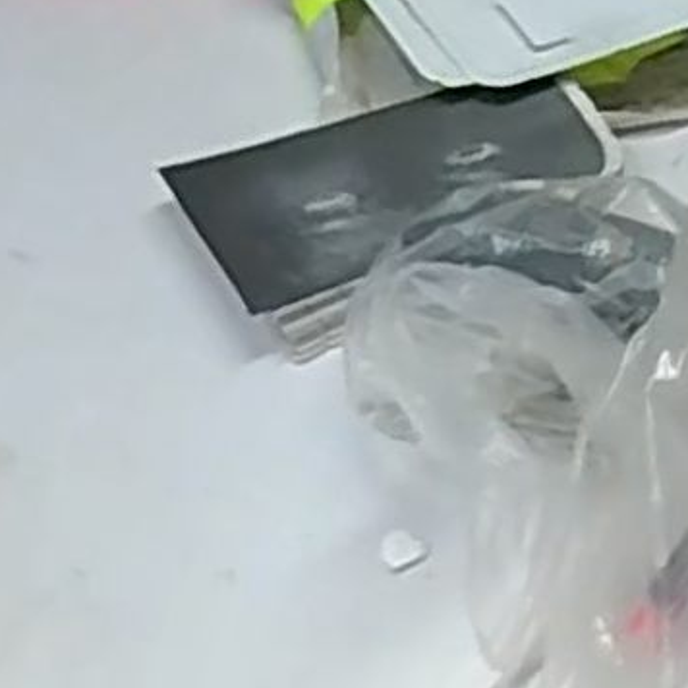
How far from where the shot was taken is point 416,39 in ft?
2.796

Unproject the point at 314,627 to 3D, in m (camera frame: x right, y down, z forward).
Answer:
(-0.014, 0.128, 0.594)

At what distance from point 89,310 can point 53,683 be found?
22.6cm

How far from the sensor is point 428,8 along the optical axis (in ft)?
2.848

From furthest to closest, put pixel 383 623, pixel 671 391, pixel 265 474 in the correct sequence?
pixel 265 474 → pixel 383 623 → pixel 671 391

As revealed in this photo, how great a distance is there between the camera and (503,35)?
2.748 feet

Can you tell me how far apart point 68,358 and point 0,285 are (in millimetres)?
67

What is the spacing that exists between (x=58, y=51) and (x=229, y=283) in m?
0.283

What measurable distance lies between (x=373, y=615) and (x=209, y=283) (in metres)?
0.229

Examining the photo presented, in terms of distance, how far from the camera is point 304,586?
1.997ft

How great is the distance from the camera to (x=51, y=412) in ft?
2.256

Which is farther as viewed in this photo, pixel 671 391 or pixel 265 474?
pixel 265 474

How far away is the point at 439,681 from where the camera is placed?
1.865 feet

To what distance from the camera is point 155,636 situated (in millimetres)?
596

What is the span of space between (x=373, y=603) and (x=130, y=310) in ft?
0.753

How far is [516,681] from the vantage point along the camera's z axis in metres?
0.561

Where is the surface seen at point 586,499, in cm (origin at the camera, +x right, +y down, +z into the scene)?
(10.7, 6.9, 57.6)

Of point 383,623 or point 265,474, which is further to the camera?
point 265,474

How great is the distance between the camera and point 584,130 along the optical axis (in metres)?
0.810

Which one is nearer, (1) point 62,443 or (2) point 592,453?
(2) point 592,453

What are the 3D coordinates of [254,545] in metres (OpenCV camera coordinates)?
(-0.043, 0.096, 0.625)

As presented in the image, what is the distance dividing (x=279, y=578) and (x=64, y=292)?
0.739ft

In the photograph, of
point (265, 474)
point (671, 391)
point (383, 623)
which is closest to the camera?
point (671, 391)
